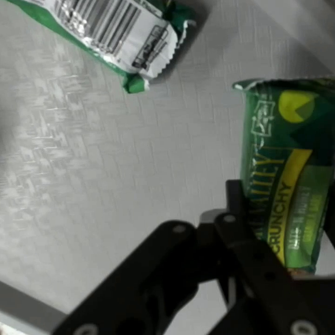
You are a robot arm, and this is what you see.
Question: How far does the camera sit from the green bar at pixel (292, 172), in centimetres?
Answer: around 13.3 cm

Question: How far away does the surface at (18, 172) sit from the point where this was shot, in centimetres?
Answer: around 23.3 cm

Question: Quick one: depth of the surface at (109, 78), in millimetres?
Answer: around 194 mm

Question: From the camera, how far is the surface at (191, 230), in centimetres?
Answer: around 11.8 cm

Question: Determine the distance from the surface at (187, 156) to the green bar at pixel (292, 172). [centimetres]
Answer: around 8.5 cm

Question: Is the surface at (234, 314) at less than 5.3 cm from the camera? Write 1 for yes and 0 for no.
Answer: 0

